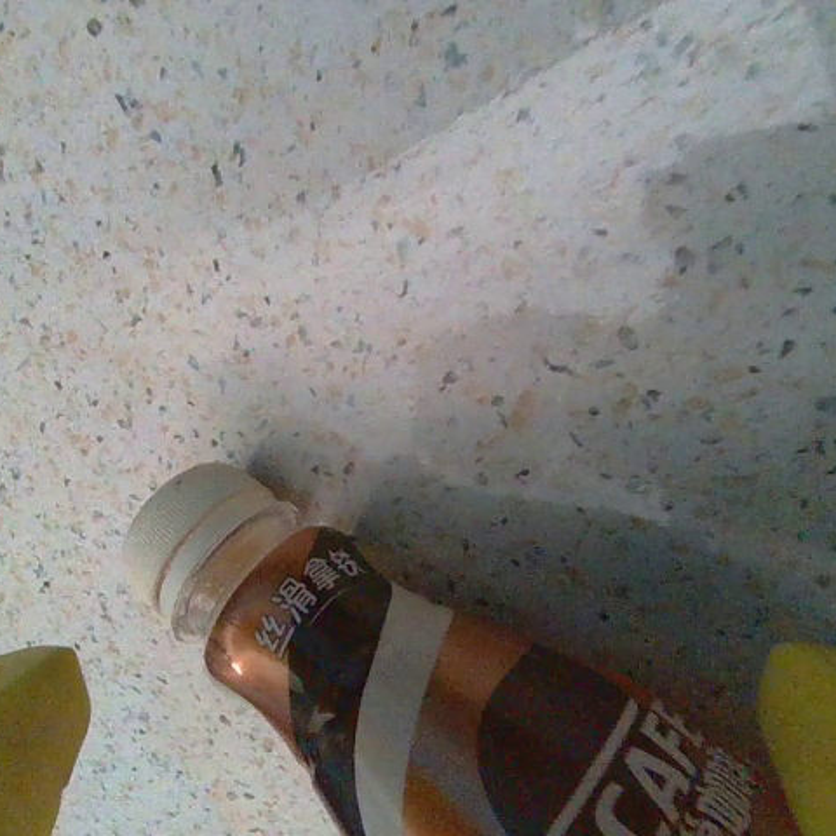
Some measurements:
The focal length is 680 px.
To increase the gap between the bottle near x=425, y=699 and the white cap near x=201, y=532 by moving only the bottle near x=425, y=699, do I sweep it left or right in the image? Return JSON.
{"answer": "right"}
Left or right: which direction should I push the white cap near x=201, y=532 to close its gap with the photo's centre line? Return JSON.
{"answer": "right"}
